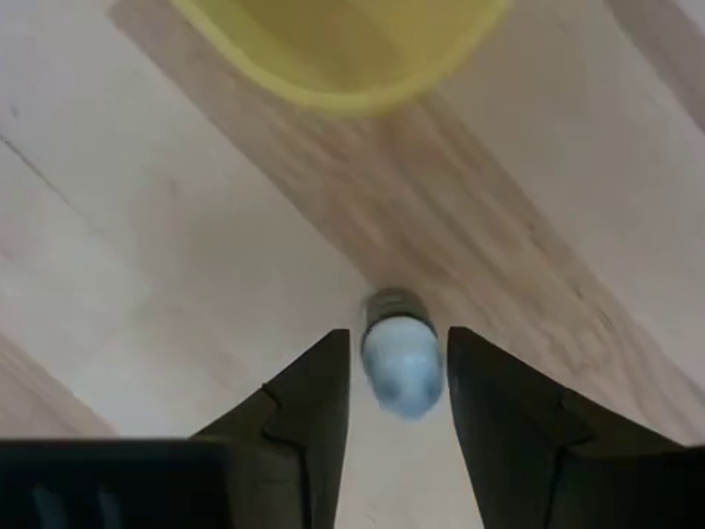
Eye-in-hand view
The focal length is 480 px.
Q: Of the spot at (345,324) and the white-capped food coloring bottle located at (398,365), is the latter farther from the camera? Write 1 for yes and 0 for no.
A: 0
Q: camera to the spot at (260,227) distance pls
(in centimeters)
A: 12.9 cm.
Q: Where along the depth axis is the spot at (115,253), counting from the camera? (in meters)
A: 0.130 m.
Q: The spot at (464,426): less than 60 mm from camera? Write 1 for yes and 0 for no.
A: 0
